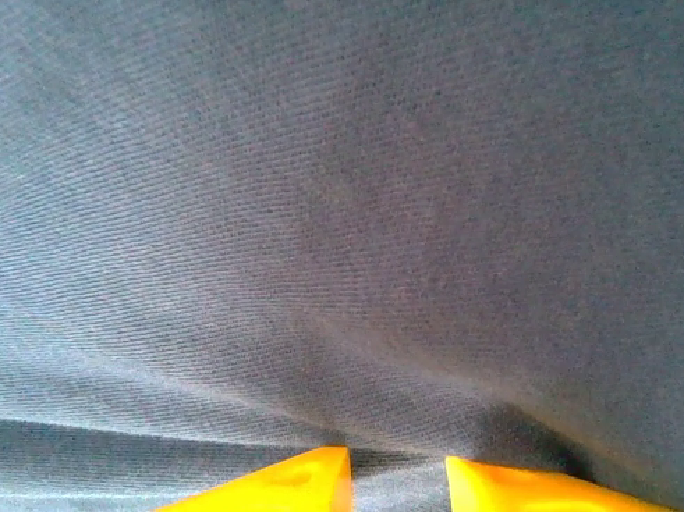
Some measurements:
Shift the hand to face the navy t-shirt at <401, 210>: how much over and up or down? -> Move 1mm left and 50mm up to align with the navy t-shirt at <401, 210>.
